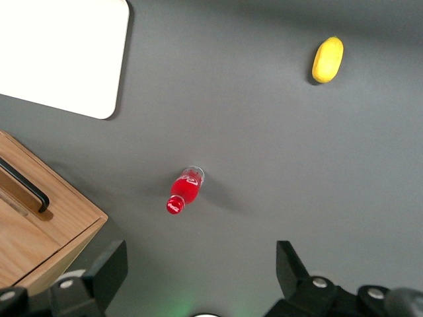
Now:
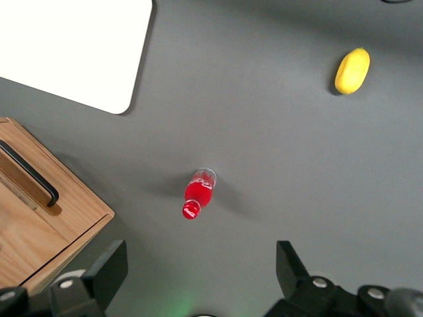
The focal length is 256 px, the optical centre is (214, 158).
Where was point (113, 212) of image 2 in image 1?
[106, 216]
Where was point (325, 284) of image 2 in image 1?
on the gripper
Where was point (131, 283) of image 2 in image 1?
[129, 286]
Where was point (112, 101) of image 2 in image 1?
[96, 106]
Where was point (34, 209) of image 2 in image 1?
[25, 215]
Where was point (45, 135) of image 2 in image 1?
[36, 145]
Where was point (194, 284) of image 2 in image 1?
[192, 283]
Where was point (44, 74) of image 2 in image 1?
[31, 86]
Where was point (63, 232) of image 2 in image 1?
[55, 236]
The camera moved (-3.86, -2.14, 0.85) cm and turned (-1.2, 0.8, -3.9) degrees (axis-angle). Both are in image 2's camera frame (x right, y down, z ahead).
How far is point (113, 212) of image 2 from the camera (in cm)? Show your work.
In image 1: (106, 216)
Lens distortion: small
Without the rotation = (106, 216) rotated by (1.2, -0.8, 3.9) degrees = (99, 203)
Shift in x = 99 - 113 = -14 px
Pixels from centre = 99 - 214 = -115 px
Depth = (focal length × move right - pixels from centre × move ahead) / shift = (256 × (-3.86) - (-115) × 0.85) / (-14) = (-988.16 - (-97.75)) / (-14) = -890.41 / (-14) = 63.6 cm
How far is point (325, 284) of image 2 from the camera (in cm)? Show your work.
In image 1: it moves with the camera, so can't triangulate
Estimated depth ≈ 9.3 cm
